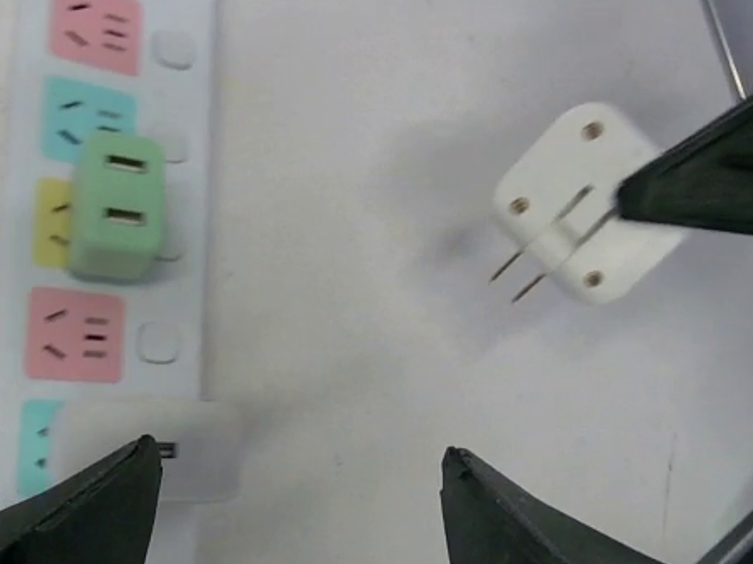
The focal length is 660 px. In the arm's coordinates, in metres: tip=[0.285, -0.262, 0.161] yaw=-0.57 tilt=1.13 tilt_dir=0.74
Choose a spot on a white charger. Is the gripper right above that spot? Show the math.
White charger: at (203, 450)
Where the gripper would land: (204, 470)
Error right in the picture ≈ -0.001 m
Error up in the picture ≈ 0.007 m
Picture right, in the arm's axes = (cos(yaw), sin(yaw)) = (cos(-0.57), sin(-0.57)) = (0.842, -0.540)
Picture up, in the arm's axes = (-sin(yaw), cos(yaw)) = (0.540, 0.842)
Move = error right · picture right + error up · picture up = -0.001 · (0.842, -0.540) + 0.007 · (0.540, 0.842) = (0.003, 0.006) m
Goal = tip + move = (0.285, -0.262) + (0.003, 0.006) = (0.288, -0.256) m
Distance to move = √(0.003² + 0.006²) = 0.007 m
Lined up (within 0.02 m)? 0.007 < 0.02, so yes
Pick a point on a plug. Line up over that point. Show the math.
Plug: at (577, 227)
Where the gripper would land: (204, 470)
Error right in the picture ≈ 0.132 m
Error up in the picture ≈ 0.096 m
Picture right, in the arm's axes = (cos(yaw), sin(yaw)) = (cos(-0.57), sin(-0.57)) = (0.842, -0.540)
Picture up, in the arm's axes = (-sin(yaw), cos(yaw)) = (0.540, 0.842)
Move = error right · picture right + error up · picture up = 0.132 · (0.842, -0.540) + 0.096 · (0.540, 0.842) = (0.163, 0.010) m
Goal = tip + move = (0.285, -0.262) + (0.163, 0.010) = (0.448, -0.252) m
Distance to move = √(0.163² + 0.010²) = 0.163 m
Lined up before moving (within 0.02 m)? 0.163 ≥ 0.02, so no
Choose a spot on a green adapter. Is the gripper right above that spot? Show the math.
Green adapter: at (119, 207)
Where the gripper would land: (204, 470)
Error right in the picture ≈ -0.030 m
Error up in the picture ≈ 0.086 m
Picture right, in the arm's axes = (cos(yaw), sin(yaw)) = (cos(-0.57), sin(-0.57)) = (0.842, -0.540)
Picture up, in the arm's axes = (-sin(yaw), cos(yaw)) = (0.540, 0.842)
Move = error right · picture right + error up · picture up = -0.030 · (0.842, -0.540) + 0.086 · (0.540, 0.842) = (0.021, 0.089) m
Goal = tip + move = (0.285, -0.262) + (0.021, 0.089) = (0.306, -0.173) m
Distance to move = √(0.021² + 0.089²) = 0.091 m
Lined up (within 0.02 m)? 0.091 ≥ 0.02, so no
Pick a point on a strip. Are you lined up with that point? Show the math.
Strip: at (181, 193)
Where the gripper would land: (204, 470)
Error right in the picture ≈ 0.000 m
Error up in the picture ≈ 0.114 m
Picture right, in the arm's axes = (cos(yaw), sin(yaw)) = (cos(-0.57), sin(-0.57)) = (0.842, -0.540)
Picture up, in the arm's axes = (-sin(yaw), cos(yaw)) = (0.540, 0.842)
Move = error right · picture right + error up · picture up = 0.000 · (0.842, -0.540) + 0.114 · (0.540, 0.842) = (0.062, 0.096) m
Goal = tip + move = (0.285, -0.262) + (0.062, 0.096) = (0.347, -0.166) m
Distance to move = √(0.062² + 0.096²) = 0.114 m
Lined up (within 0.02 m)? 0.114 ≥ 0.02, so no
